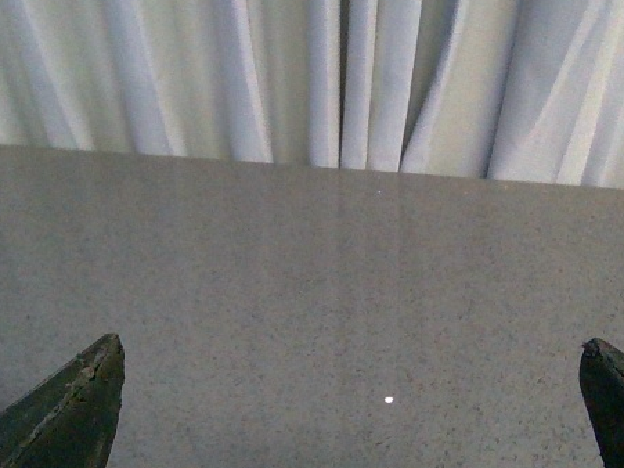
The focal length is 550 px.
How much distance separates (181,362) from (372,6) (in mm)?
393

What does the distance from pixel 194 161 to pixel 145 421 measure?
1.363ft

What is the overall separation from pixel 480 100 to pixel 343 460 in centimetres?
43.4

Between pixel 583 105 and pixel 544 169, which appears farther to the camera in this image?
pixel 544 169

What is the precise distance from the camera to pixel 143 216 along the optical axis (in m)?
0.603

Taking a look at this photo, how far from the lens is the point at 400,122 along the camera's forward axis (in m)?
0.635

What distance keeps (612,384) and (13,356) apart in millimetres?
444

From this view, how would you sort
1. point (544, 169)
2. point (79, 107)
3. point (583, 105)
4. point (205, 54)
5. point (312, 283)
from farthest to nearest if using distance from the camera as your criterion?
point (79, 107)
point (205, 54)
point (544, 169)
point (583, 105)
point (312, 283)

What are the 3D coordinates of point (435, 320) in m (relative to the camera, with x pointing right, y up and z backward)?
(0.100, -0.070, -0.450)

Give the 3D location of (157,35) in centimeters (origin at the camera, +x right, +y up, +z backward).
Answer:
(-18.5, 23.7, -65.1)

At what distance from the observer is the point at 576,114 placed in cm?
56.8

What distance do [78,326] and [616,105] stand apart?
56.3 cm

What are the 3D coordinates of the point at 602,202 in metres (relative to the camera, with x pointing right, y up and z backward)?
(0.318, 0.034, -0.602)

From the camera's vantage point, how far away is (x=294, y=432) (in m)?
0.361

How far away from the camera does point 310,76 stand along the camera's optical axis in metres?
0.639

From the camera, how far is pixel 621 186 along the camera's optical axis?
63.2 centimetres

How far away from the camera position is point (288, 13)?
2.024 feet

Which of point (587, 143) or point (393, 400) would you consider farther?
point (587, 143)

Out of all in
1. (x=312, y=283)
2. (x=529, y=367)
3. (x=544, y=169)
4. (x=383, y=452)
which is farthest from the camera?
(x=544, y=169)

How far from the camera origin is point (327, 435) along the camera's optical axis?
359mm

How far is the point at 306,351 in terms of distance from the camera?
1.393 ft

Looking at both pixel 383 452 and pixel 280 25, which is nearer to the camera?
pixel 383 452

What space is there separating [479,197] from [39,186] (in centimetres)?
52.5
